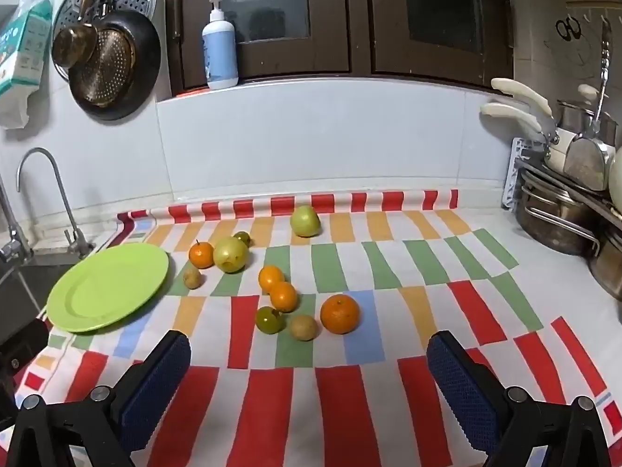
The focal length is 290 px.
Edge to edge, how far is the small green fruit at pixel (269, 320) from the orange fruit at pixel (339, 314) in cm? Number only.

4.1

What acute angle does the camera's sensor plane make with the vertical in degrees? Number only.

29

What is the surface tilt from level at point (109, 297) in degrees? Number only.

1

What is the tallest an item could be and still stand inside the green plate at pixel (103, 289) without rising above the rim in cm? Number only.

1.3

